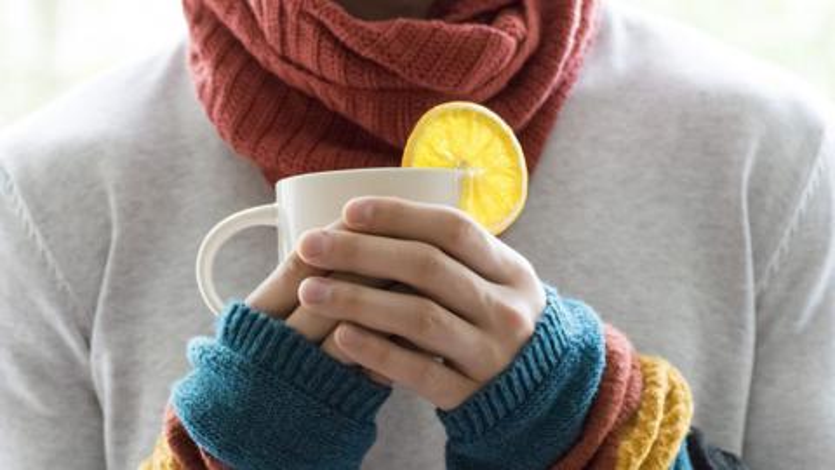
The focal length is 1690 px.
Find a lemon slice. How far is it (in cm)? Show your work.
Location: (475, 157)
Edge pixels: (430, 110), (521, 213)
Span in the image = √((521 - 430)² + (213 - 110)²) = 137 px
Actual span ≈ 6.1 cm
Distance from the camera = focal length × actual span / span in the image = 1690 × 6.1 / 137 = 75.2 cm
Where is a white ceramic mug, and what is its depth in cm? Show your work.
Location: (322, 209)
Edge pixels: (197, 255), (461, 171)
Span in the image = √((461 - 197)² + (255 - 171)²) = 277 px
Actual span ≈ 11.8 cm
Distance from the camera = focal length × actual span / span in the image = 1690 × 11.8 / 277 = 72.0 cm
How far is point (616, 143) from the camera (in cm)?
94.2
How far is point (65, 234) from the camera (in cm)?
93.3
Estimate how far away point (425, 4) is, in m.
0.965
